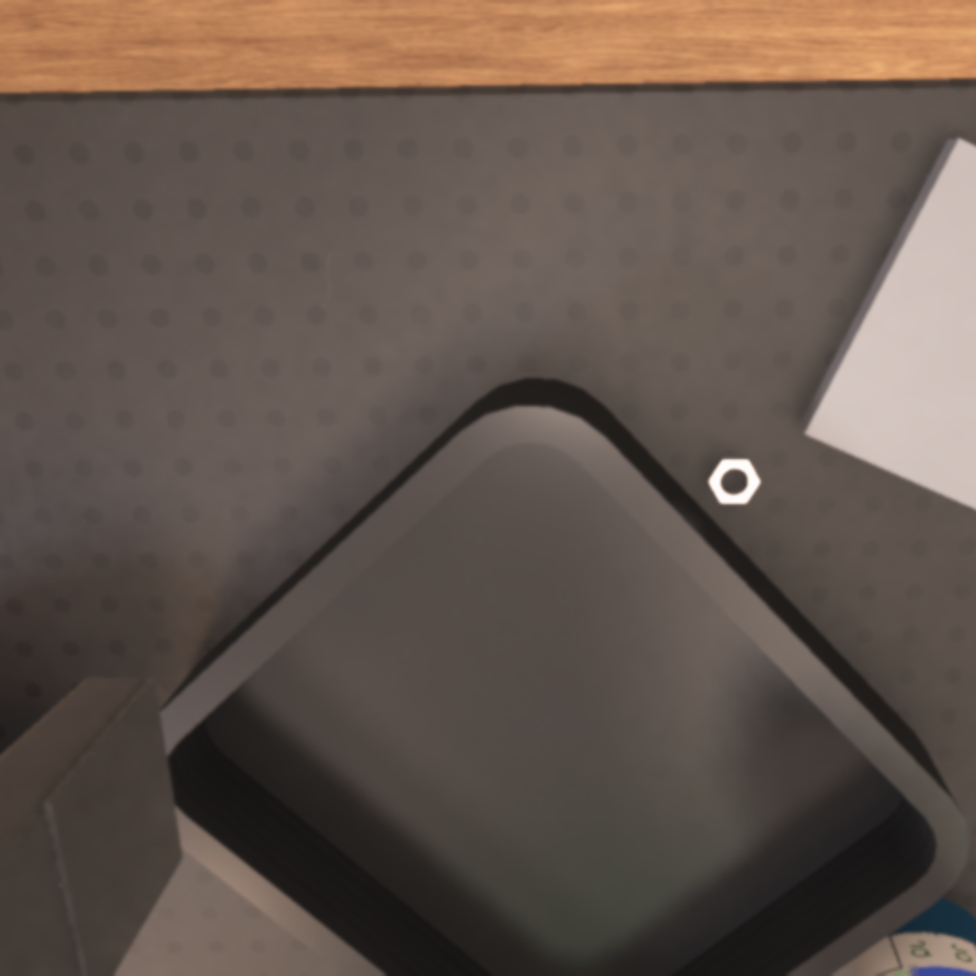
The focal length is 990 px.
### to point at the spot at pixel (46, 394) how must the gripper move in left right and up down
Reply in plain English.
Shift 13.4 cm to the left and 0.6 cm up.

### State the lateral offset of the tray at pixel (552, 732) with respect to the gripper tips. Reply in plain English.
About 2.3 cm to the left.

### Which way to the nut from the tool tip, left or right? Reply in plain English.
Easy: right.

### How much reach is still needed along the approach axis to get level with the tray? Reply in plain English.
The tray: 12.5 cm.

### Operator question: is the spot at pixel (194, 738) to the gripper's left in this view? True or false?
true

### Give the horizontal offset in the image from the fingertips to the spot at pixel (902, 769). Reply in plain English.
Roughly 5.6 cm to the right.

